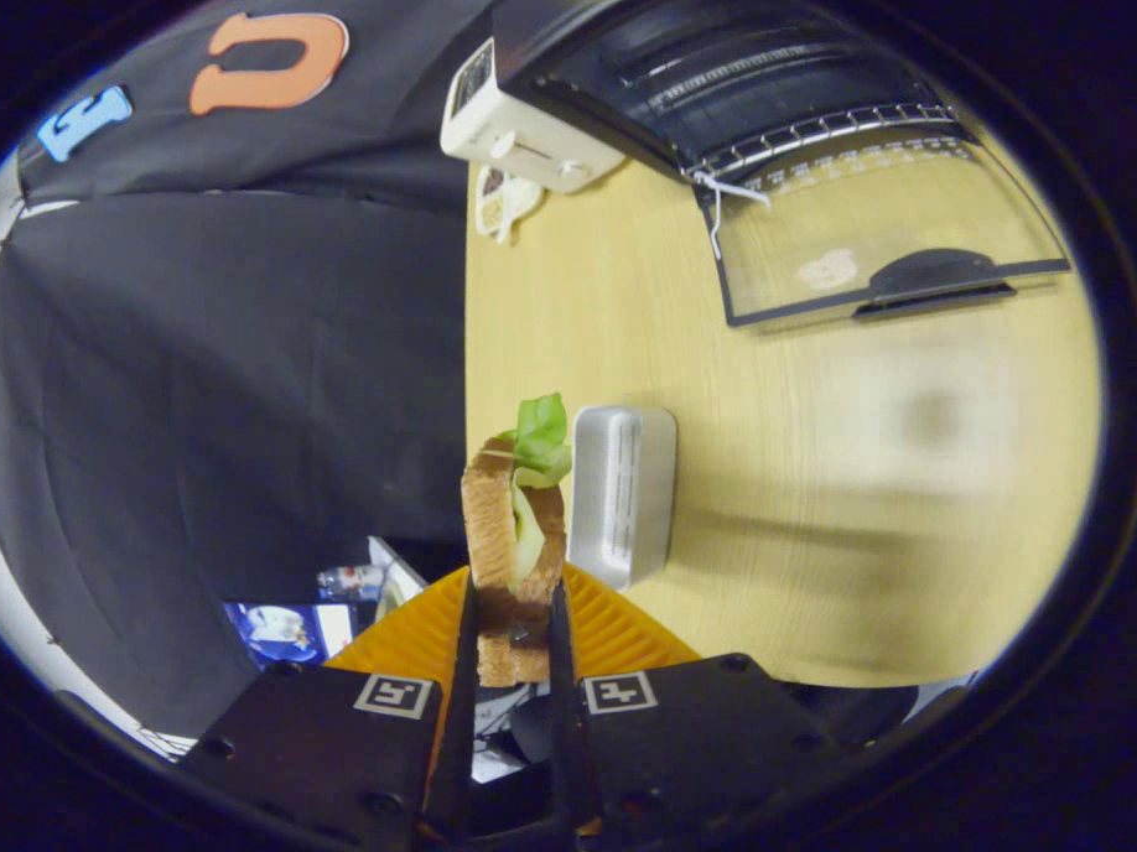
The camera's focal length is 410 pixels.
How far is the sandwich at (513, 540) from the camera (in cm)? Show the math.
Physical span ≈ 3.1 cm
Edges: (467, 540), (565, 540)
Span in the image = 565 - 467 = 98 px
Distance from the camera = focal length × physical span / span in the image = 410 × 3.1 / 98 = 13.0 cm
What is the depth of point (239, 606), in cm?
61.1
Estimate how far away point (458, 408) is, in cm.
92.7
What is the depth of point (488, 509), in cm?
12.1
